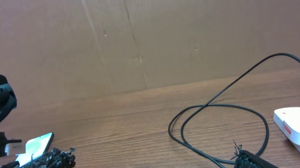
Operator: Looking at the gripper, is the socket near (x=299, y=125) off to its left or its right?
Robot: right
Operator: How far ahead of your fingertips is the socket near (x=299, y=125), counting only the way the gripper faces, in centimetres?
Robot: about 15.1 cm
